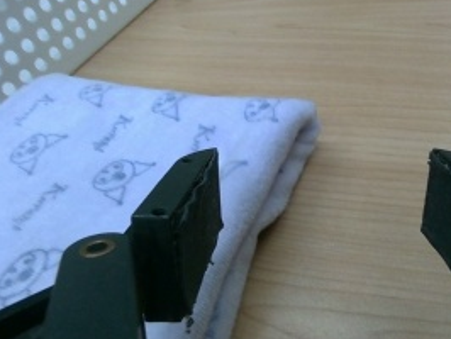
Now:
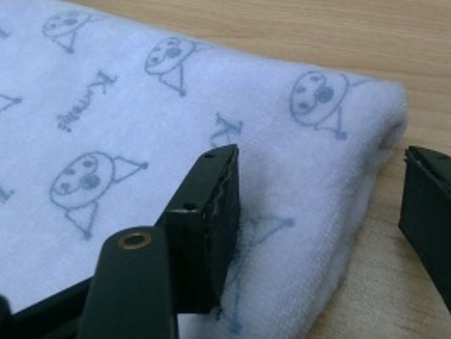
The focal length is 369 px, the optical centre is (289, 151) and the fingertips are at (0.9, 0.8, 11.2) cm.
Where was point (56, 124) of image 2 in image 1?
[93, 148]
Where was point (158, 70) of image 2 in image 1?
[161, 109]
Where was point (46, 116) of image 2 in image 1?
[85, 143]
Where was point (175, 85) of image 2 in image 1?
[172, 115]
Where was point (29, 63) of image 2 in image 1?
[71, 115]
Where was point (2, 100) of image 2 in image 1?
[54, 137]
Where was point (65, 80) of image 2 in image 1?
[97, 122]
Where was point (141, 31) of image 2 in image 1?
[148, 91]
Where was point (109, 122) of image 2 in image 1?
[128, 143]
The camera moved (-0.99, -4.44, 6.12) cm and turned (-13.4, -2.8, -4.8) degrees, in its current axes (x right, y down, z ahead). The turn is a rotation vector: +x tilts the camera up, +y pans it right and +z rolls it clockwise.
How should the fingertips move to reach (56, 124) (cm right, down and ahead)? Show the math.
Same point in image 1: (93, 148)
Lens distortion: small
With the camera's turn undone = (93, 148) rotated by (13.4, 2.8, 4.8) degrees = (114, 45)
Parallax in y = 45 - 124 = -79 px
Pixels from centre = 45 - 151 = -106 px
Depth = (focal length * move down - pixels from centre * move ahead) / parallax = (369 * (-4.44) - (-106) * 6.12) / (-79) = (-1638.36 - (-648.72)) / (-79) = -989.64 / (-79) = 12.5 cm
Right of the camera = (x - centre x) * depth / focal length = (56 - 289) * 12.5 / 369 = -7.9 cm
Down from the camera = (y - centre y) * depth / focal length = (124 - 151) * 12.5 / 369 = -0.9 cm
From the fingertips = (right, down, depth) - fingertips = (-7.9, -0.9, 12.5) - (0.9, 0.8, 11.2) = (-8.8, -1.7, 1.3) cm
Would closing now pinch that exact spot? no
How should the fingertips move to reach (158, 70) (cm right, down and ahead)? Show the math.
Same point in image 1: (161, 109)
Lens distortion: small
With the camera's turn undone = (161, 109) rotated by (13.4, 2.8, 4.8) degrees = (182, 8)
Parallax in y = 8 - 70 = -62 px
Pixels from centre = 8 - 151 = -143 px
Depth = (focal length * move down - pixels from centre * move ahead) / parallax = (369 * (-4.44) - (-143) * 6.12) / (-62) = (-1638.36 - (-875.16)) / (-62) = -763.2 / (-62) = 12.3 cm
Right of the camera = (x - centre x) * depth / focal length = (158 - 289) * 12.3 / 369 = -4.4 cm
Down from the camera = (y - centre y) * depth / focal length = (70 - 151) * 12.3 / 369 = -2.7 cm
From the fingertips = (right, down, depth) - fingertips = (-4.4, -2.7, 12.3) - (0.9, 0.8, 11.2) = (-5.3, -3.5, 1.1) cm
Would closing now pinch that exact spot? no
